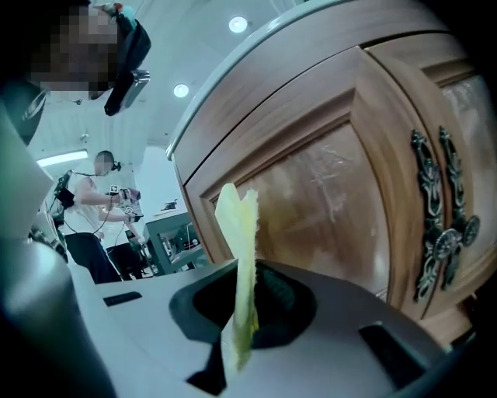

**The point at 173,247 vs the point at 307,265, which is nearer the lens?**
The point at 307,265

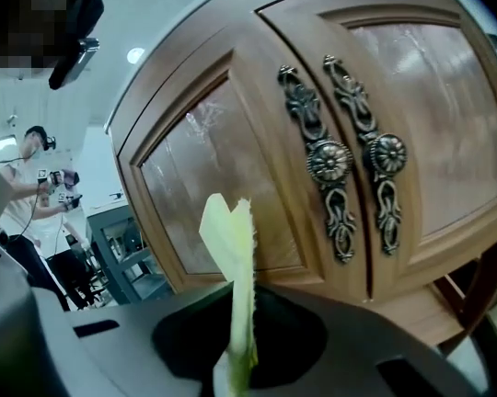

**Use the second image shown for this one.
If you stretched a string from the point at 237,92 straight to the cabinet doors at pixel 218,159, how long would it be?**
2 inches

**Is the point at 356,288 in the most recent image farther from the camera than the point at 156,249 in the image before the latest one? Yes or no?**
No

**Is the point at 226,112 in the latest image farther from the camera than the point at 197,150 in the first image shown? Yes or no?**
No

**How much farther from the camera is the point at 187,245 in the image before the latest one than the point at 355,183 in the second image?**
81 inches

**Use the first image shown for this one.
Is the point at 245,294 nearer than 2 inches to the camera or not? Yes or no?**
No

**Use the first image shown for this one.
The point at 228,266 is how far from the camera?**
3 inches

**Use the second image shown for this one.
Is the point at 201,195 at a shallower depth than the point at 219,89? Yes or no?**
No

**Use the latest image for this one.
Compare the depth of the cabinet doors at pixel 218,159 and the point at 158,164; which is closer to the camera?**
The cabinet doors at pixel 218,159

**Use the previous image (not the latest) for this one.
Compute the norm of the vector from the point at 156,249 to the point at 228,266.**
32 inches

